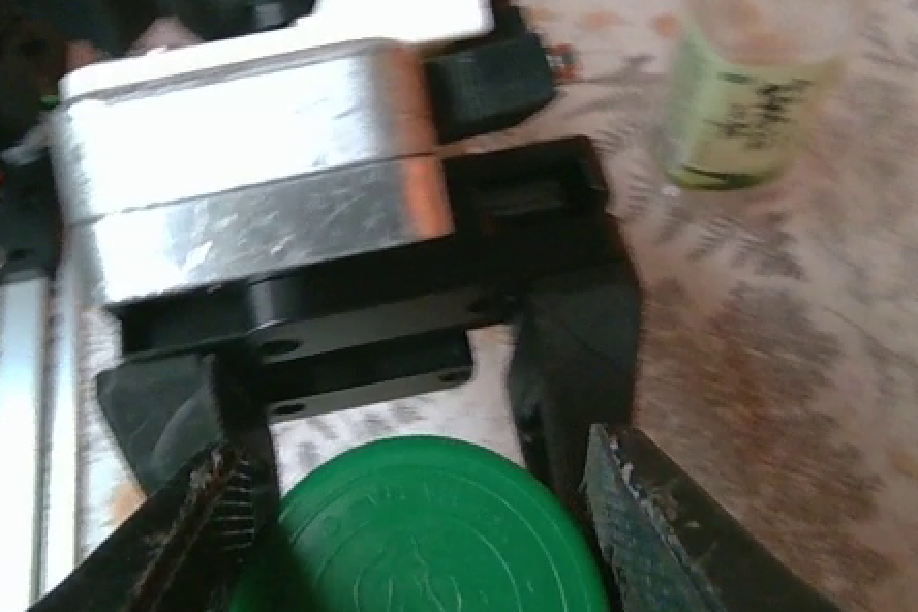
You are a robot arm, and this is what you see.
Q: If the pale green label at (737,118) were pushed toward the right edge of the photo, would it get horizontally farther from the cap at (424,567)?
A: yes
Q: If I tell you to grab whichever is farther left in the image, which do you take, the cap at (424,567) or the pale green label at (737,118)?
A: the cap
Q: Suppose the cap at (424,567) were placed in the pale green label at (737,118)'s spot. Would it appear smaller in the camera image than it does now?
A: yes
